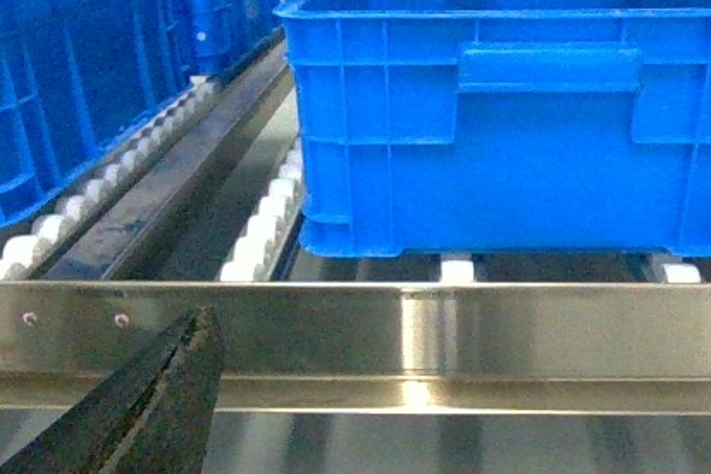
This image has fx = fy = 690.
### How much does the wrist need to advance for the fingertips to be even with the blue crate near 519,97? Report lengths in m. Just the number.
0.313

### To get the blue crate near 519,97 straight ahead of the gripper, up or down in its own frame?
down

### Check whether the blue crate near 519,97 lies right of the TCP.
Yes

